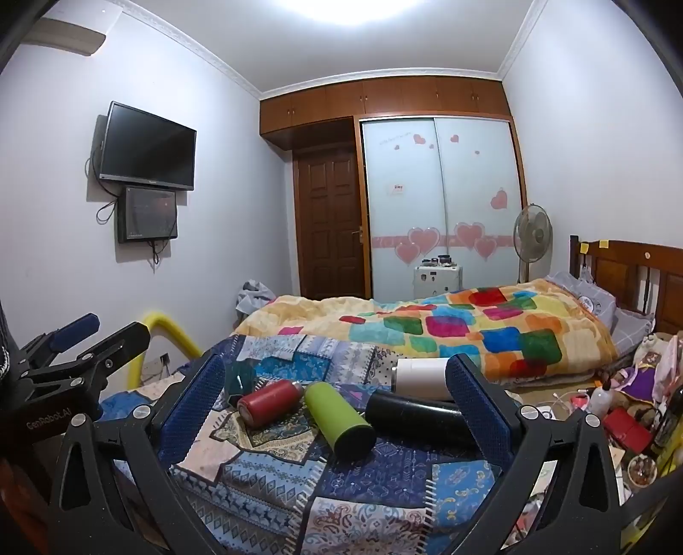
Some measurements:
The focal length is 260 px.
Question: For point <121, 291> and point <249, 388>, how much farther from the camera is the first?
a) 4.7 in
b) 21.6 in
c) 10.1 in
d) 46.2 in
Answer: b

Question: distance camera point <358, 330>
a) 71.2 in
b) 33.7 in
Answer: b

Question: Point <409, 268> — depth?
a) 89.3 in
b) 245.2 in
c) 148.0 in
d) 406.4 in
Answer: a

Question: How far is point <473, 483> from me, looking through this camera?
a) 15.1 in
b) 9.1 in
Answer: b

Question: How much further away from here is point <246, 349> than point <430, 474>?
a) 45.3 in
b) 13.6 in
c) 24.8 in
d) 82.7 in
Answer: c

Question: Judging from the image, how far is point <249, 388> from point <121, 291>?
a) 62.4 in
b) 42.5 in
Answer: b

